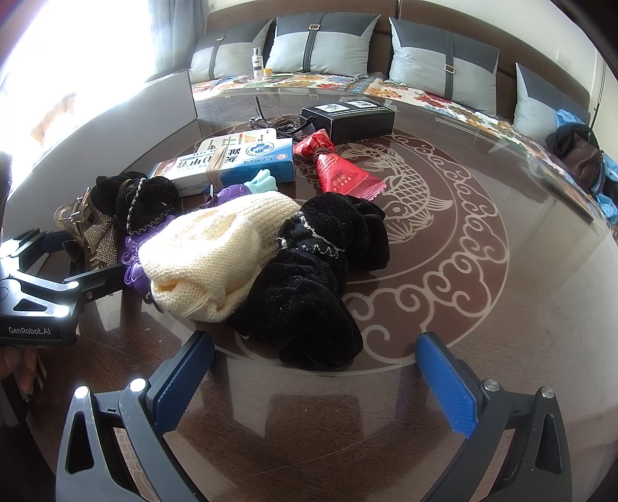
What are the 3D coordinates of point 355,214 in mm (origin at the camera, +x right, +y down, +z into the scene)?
(18, -23, 103)

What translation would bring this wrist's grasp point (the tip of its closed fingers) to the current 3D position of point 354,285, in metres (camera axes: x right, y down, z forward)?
(0.022, -0.025, 0.005)

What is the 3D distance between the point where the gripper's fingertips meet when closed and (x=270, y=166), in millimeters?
124

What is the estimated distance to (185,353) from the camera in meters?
0.08

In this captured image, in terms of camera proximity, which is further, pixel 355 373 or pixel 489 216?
pixel 489 216

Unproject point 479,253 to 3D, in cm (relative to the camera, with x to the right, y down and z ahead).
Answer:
(12.5, -0.9, 14.9)

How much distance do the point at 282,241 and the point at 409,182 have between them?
14.6 cm

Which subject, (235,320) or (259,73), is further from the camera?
(259,73)

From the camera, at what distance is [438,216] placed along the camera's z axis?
0.556 feet

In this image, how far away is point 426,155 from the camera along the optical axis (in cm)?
23.2

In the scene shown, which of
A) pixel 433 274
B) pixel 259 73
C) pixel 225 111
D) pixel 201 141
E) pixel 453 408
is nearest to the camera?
pixel 453 408

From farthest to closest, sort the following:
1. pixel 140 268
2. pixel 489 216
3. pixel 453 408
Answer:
1. pixel 489 216
2. pixel 140 268
3. pixel 453 408

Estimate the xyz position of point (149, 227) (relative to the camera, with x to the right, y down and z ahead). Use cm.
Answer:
(-11.4, -2.6, 13.5)

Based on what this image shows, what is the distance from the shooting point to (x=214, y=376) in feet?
0.34

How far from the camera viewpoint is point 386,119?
0.24 metres

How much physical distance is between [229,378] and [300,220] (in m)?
0.09

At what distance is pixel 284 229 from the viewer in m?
0.12

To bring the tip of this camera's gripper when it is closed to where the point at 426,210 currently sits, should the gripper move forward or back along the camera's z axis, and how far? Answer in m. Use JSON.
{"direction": "forward", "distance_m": 0.044}

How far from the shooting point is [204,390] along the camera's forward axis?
0.10 meters

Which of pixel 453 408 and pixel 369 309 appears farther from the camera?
pixel 369 309

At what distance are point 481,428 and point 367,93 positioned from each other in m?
0.89

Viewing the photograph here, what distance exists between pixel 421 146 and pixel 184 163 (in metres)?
0.27

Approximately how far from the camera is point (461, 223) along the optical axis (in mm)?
167

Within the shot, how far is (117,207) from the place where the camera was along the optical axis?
0.13 metres

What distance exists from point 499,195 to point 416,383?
0.23 metres

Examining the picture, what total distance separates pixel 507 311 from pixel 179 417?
191 millimetres

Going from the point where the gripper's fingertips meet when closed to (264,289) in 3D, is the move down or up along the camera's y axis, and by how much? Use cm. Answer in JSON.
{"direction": "up", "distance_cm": 2.7}
